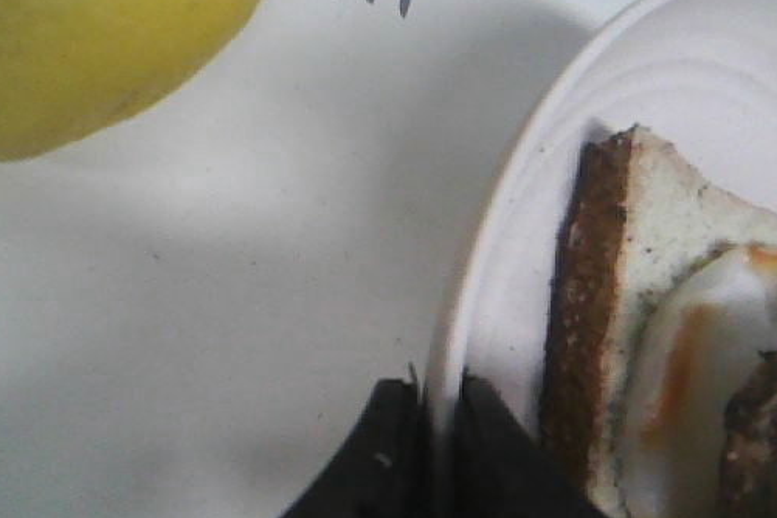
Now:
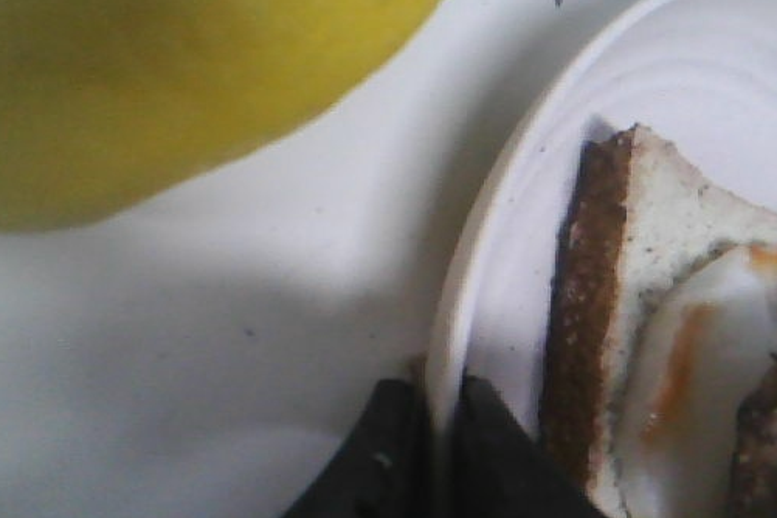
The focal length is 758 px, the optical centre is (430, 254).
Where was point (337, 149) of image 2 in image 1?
[215, 128]
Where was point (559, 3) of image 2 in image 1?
[404, 15]
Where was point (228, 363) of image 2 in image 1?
[132, 281]
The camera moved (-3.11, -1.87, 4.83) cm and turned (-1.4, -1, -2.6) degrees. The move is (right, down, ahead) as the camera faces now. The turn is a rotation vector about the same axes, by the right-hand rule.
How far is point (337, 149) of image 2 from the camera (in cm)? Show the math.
Same point in image 1: (215, 128)
Lens distortion: small
With the camera's turn undone = (215, 128) rotated by (1.4, 1, 2.6) degrees = (235, 100)
Disparity in x = 235 - 337 = -102 px
Pixels from centre = 235 - 430 = -195 px
Depth = (focal length * move right - pixels from centre * move ahead) / disparity = (758 * (-3.11) - (-195) * 4.83) / (-102) = (-2357.38 - (-941.85)) / (-102) = -1415.53 / (-102) = 13.9 cm
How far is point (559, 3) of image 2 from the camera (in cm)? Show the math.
Same point in image 1: (404, 15)
Lens distortion: small
With the camera's turn undone = (404, 15) rotated by (1.4, 1, 2.6) degrees = (428, -6)
Disparity in x = 428 - 559 = -131 px
Pixels from centre = 428 - 430 = -2 px
Depth = (focal length * move right - pixels from centre * move ahead) / disparity = (758 * (-3.11) - (-2) * 4.83) / (-131) = (-2357.38 - (-9.66)) / (-131) = -2347.72 / (-131) = 17.9 cm
